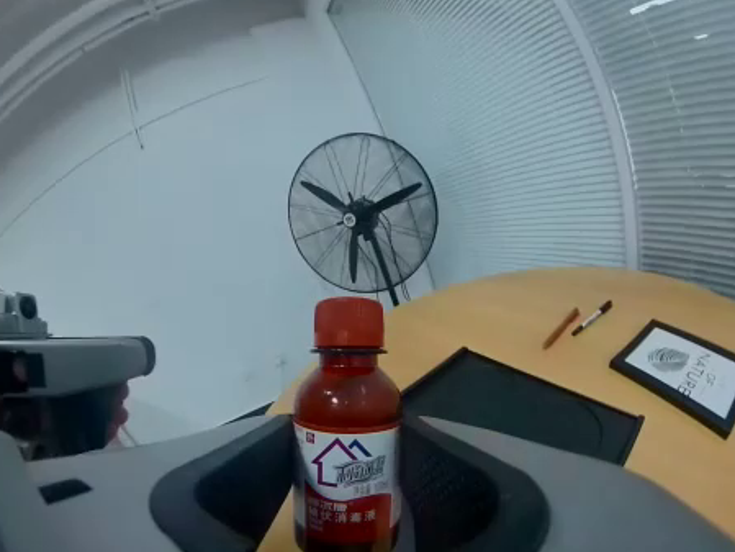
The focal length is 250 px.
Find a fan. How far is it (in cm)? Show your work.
Position in the image: (364, 207)
Edges: (338, 285), (386, 140)
Size in the image = sqrt((386 - 338)^2 + (285 - 140)^2) = 153 px
Real size: about 73.6 cm
Distance from the camera = focal length * real size / size in the image = 250 * 73.6 / 153 = 120.3 cm
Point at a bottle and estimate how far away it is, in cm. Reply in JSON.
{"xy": [349, 405], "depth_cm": 8.9}
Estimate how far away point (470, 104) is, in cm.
71.3
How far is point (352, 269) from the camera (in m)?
1.26
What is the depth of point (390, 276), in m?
1.28
